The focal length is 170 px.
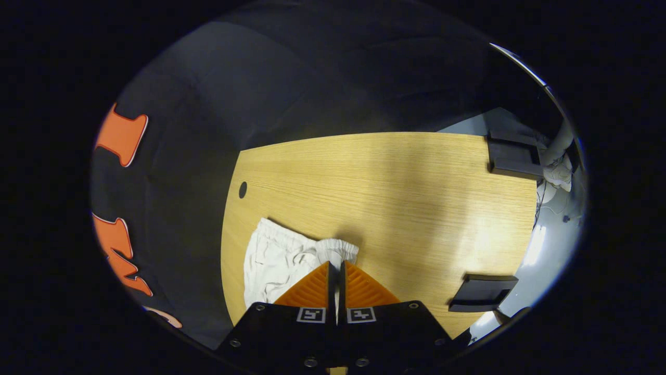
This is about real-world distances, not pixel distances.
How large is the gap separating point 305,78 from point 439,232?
2.144 ft

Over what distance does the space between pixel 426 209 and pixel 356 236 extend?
10.0 cm

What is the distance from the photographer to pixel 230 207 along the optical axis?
0.492m

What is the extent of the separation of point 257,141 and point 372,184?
54.3cm

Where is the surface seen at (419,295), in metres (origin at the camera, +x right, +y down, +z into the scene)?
(0.103, 0.142, 0.145)

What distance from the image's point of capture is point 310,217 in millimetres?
270

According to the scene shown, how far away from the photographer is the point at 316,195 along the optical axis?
275 millimetres

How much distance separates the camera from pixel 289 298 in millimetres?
80

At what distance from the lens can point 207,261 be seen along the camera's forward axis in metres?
0.439

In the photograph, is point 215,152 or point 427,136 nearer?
point 427,136

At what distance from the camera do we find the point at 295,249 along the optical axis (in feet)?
0.828

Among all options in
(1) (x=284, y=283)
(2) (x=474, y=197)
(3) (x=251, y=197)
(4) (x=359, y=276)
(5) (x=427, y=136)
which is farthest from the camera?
(3) (x=251, y=197)

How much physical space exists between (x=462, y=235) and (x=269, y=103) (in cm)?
67.2

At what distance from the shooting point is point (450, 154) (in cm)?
17.0

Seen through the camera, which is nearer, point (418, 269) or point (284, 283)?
point (418, 269)

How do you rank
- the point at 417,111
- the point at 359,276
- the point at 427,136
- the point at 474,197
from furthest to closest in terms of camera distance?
the point at 417,111
the point at 427,136
the point at 474,197
the point at 359,276

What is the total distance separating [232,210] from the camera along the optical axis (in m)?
0.474

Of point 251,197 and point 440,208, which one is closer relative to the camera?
point 440,208

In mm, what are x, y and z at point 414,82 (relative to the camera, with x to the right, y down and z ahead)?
(332, -514, 489)

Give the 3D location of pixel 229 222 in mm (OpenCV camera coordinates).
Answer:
(-348, 116, 471)

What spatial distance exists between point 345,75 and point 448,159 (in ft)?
1.879

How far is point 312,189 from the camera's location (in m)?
0.282

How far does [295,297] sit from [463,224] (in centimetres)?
18.4
